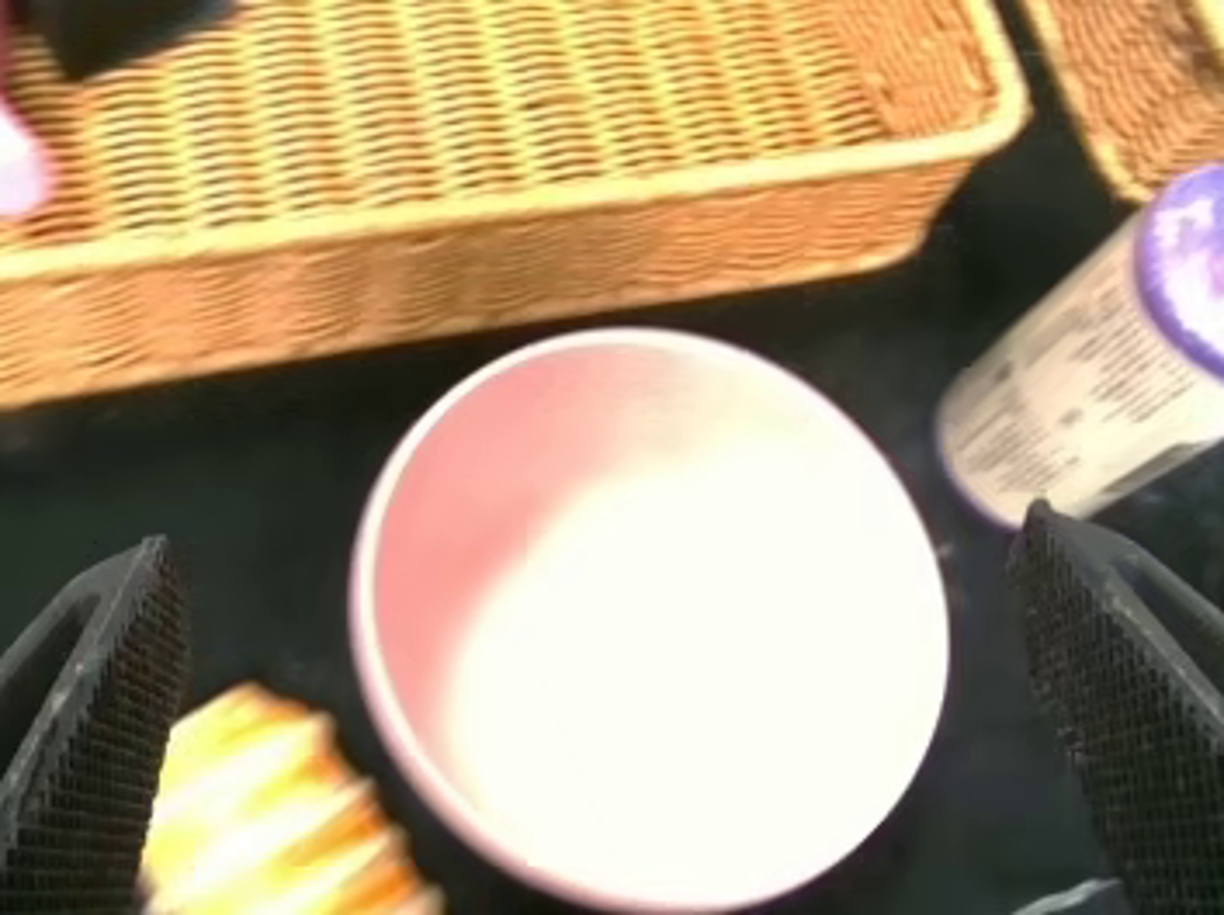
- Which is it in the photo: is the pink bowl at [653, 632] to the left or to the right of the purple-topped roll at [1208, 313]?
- Left.
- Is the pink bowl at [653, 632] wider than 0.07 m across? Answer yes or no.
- Yes.
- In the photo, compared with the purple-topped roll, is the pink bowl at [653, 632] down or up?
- Down.
